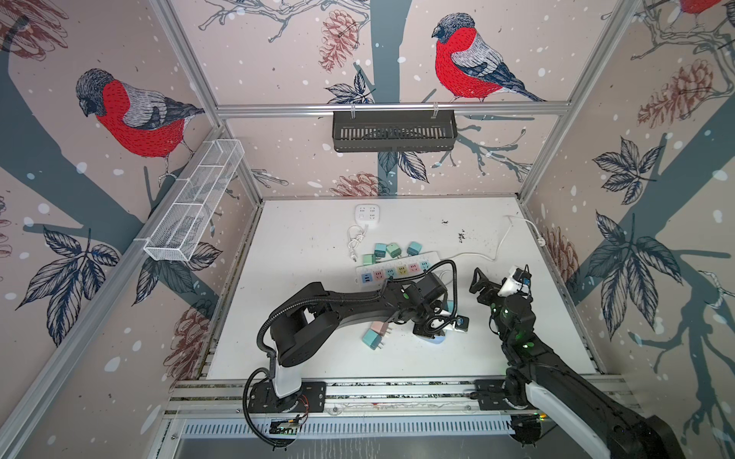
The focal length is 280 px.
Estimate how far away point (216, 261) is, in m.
0.98
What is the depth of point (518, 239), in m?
1.08
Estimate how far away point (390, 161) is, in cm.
114.9
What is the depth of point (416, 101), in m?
0.96
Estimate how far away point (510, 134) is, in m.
1.05
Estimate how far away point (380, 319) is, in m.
0.59
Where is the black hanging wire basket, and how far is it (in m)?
(354, 131), 0.958 m
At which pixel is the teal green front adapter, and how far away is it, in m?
(374, 340), 0.822 m
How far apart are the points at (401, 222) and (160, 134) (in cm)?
82.5
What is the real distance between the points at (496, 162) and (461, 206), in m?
0.23
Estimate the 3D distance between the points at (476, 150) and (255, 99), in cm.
83.0
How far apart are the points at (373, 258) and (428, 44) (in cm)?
70.5
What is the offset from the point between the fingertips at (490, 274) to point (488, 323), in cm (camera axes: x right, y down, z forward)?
-3.3, 12.4, -6.9
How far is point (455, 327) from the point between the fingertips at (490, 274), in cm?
23.7
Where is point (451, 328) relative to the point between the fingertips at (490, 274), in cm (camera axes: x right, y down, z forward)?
-15.7, 11.2, -14.1
